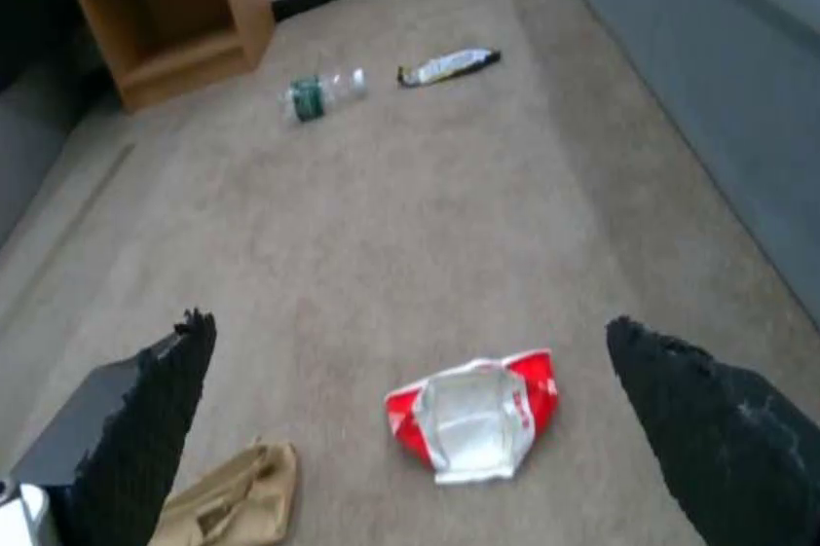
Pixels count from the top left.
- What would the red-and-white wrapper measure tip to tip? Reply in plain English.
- Estimated 14.3 centimeters.
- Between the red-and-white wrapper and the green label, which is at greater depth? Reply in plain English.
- The green label is more distant.
